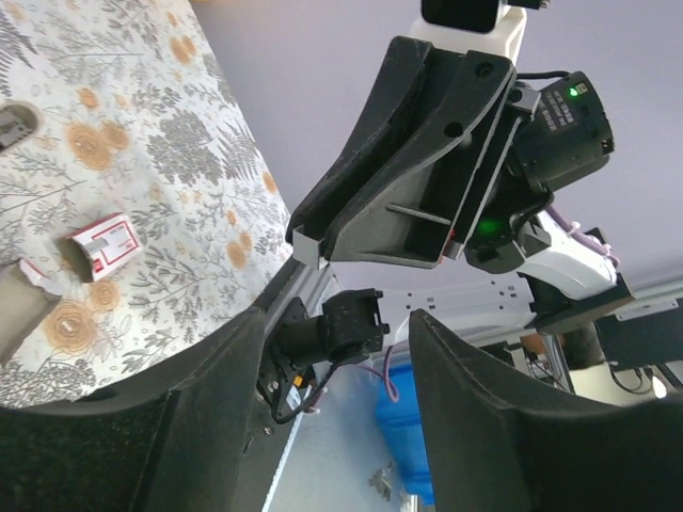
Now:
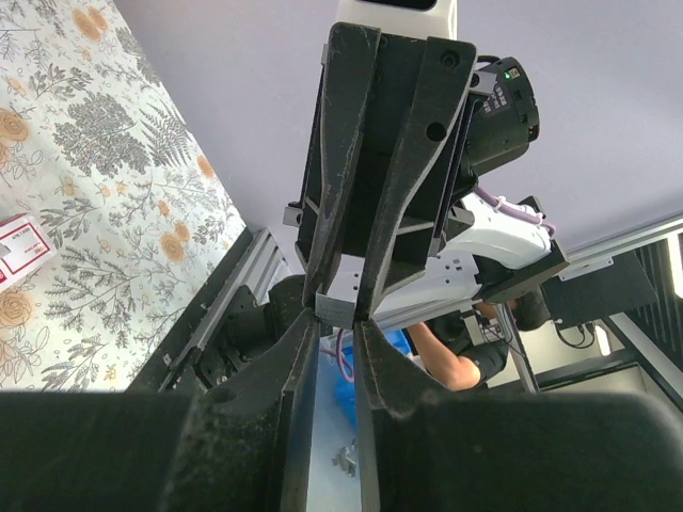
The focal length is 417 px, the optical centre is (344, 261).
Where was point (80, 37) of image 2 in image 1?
[174, 61]
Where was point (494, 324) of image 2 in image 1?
[542, 360]
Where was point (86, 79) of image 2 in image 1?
[176, 98]
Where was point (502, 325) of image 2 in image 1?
[551, 362]
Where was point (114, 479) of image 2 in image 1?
on the gripper
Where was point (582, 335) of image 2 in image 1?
[639, 380]
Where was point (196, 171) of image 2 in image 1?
[261, 185]
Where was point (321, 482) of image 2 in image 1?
[357, 501]
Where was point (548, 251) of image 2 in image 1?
[613, 284]
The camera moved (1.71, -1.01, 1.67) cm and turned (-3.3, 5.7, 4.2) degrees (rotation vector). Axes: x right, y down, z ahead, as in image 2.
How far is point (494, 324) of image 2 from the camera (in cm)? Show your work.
In image 1: (542, 360)
Lens distortion: small
With the camera's turn undone = (542, 360) rotated by (3.3, -5.7, -4.2) degrees = (497, 319)
Shift in y = 319 - 324 = -5 px, too small to triangulate
Depth: about 106.2 cm
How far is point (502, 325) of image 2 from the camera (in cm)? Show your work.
In image 1: (551, 362)
Lens distortion: small
With the camera's turn undone = (551, 362) rotated by (3.3, -5.7, -4.2) degrees = (505, 320)
Shift in y = 320 - 325 = -5 px, too small to triangulate
Depth: about 103.3 cm
